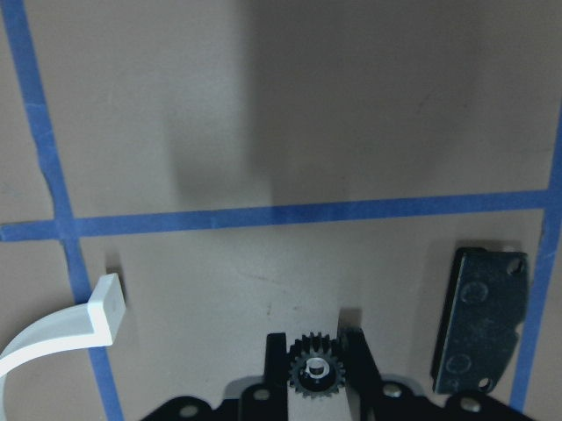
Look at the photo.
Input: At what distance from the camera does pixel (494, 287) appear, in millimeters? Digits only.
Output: 207
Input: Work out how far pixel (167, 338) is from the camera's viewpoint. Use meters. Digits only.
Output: 0.221
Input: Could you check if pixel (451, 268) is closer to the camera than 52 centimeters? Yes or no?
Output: Yes.
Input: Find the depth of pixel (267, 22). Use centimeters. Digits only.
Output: 16.9
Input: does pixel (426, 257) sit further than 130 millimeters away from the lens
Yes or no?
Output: Yes.
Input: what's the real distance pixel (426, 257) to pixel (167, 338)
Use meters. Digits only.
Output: 0.144
